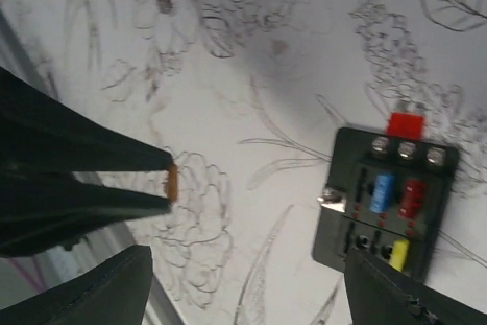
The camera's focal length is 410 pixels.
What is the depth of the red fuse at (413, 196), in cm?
20.0
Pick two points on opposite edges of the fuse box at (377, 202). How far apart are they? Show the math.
Physical size ≈ 7.1 cm
Opposite edges: (324, 188), (441, 221)
Size in pixels = √((441 − 324)² + (221 − 188)²) = 122 px
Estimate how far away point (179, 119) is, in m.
0.341
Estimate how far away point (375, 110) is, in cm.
23.3
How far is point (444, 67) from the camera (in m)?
0.207
